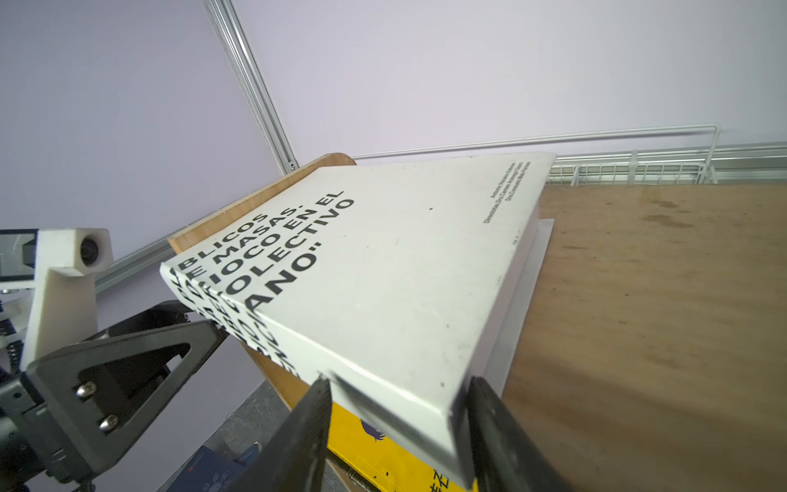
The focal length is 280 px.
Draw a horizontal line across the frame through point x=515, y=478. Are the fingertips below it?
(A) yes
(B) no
B
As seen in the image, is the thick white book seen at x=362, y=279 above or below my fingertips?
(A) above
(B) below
A
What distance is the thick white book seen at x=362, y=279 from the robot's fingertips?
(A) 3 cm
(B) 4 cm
B
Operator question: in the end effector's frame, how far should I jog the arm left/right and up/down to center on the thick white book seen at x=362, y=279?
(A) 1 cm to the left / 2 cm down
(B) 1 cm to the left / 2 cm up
B
